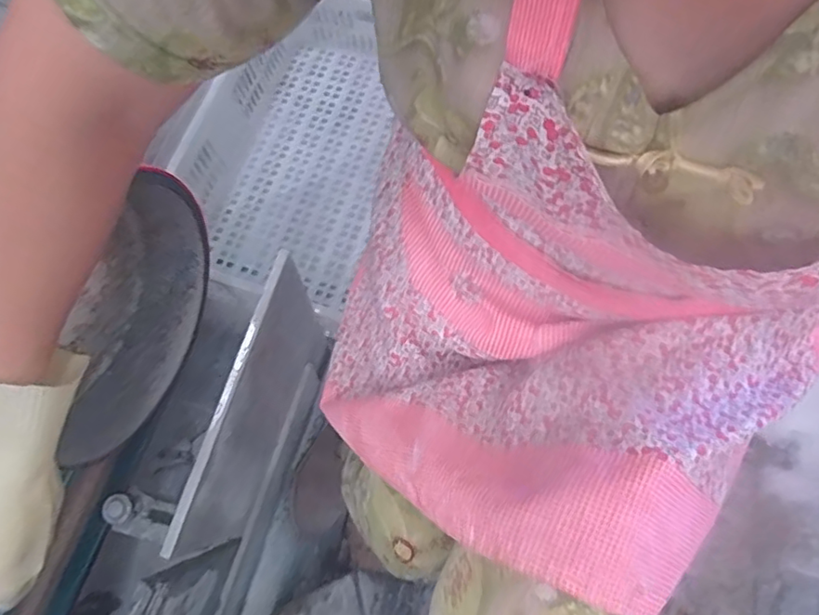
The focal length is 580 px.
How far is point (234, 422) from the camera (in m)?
0.716
